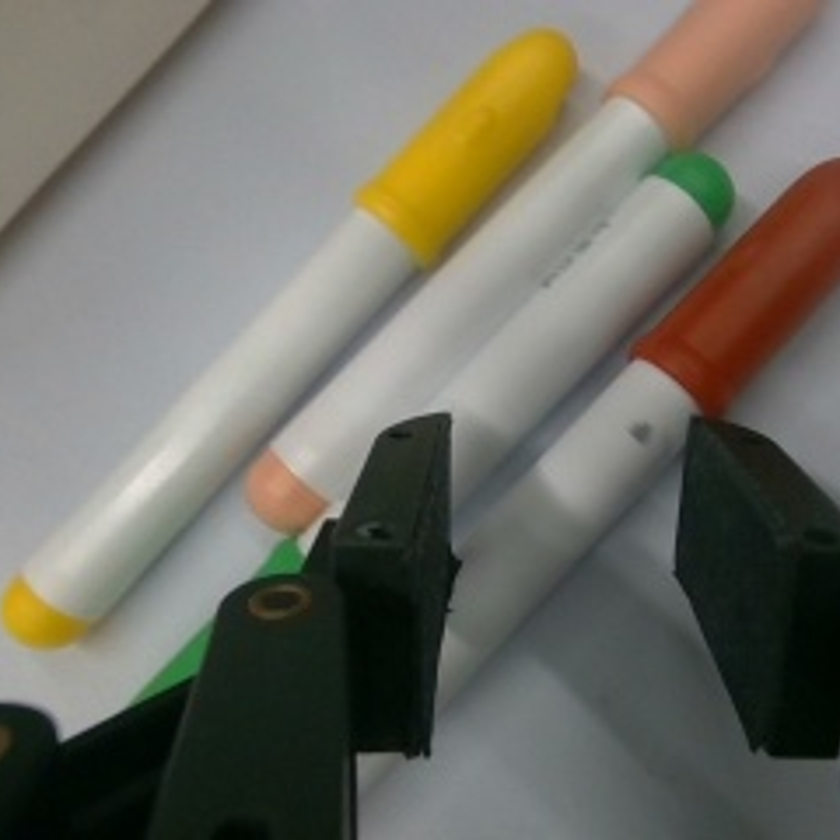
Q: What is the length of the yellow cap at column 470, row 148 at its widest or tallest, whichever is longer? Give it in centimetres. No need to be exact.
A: 5
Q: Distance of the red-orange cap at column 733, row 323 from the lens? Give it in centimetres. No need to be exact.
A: 11
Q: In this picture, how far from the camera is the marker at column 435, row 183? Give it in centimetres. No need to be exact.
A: 13
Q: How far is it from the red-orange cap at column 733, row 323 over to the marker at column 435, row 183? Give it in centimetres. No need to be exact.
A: 5
